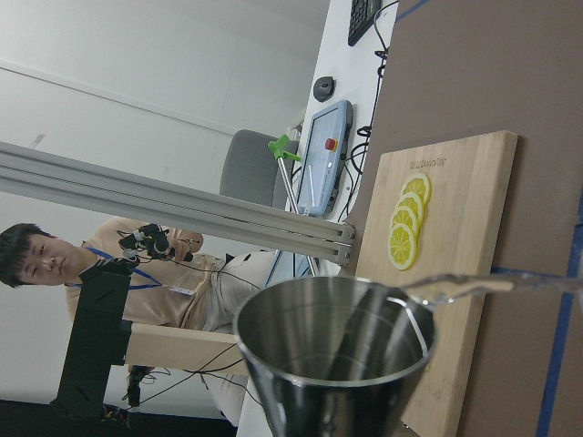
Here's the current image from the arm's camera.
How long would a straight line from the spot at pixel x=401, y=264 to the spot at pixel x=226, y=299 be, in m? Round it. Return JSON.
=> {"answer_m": 1.2}
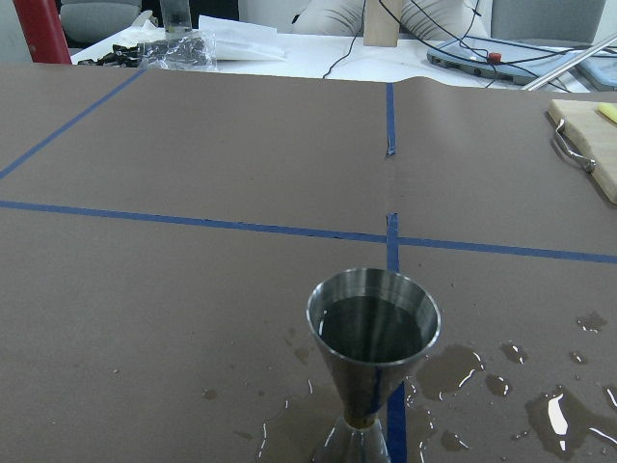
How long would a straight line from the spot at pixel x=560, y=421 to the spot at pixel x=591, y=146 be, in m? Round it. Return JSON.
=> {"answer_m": 0.4}
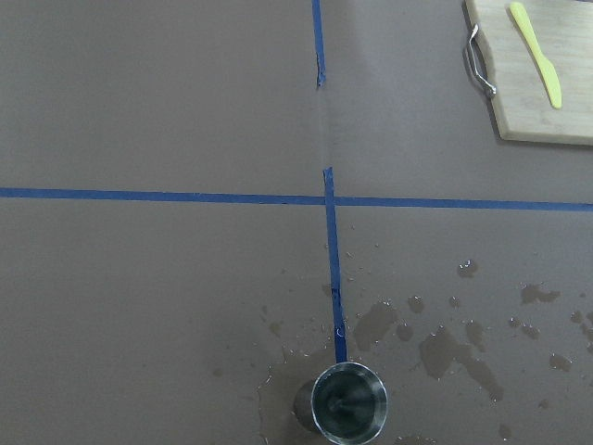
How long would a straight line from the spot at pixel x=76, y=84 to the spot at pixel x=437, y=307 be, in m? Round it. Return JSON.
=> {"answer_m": 0.4}
